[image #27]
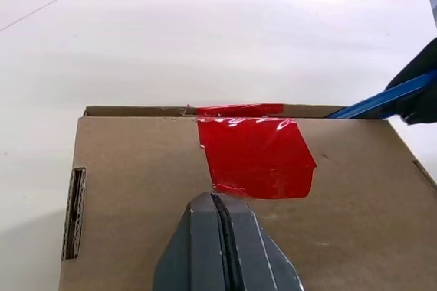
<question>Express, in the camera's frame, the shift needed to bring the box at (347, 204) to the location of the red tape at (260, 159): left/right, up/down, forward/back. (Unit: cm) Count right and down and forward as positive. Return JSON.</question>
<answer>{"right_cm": -3.0, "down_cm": -1.8, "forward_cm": 0.8}</answer>
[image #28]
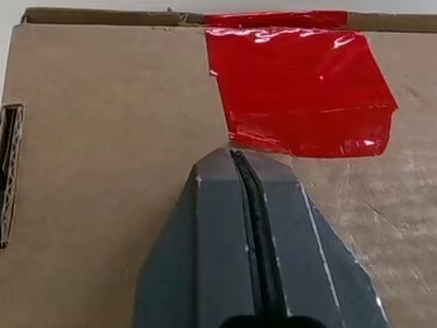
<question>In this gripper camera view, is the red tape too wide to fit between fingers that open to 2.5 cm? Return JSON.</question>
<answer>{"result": true}</answer>
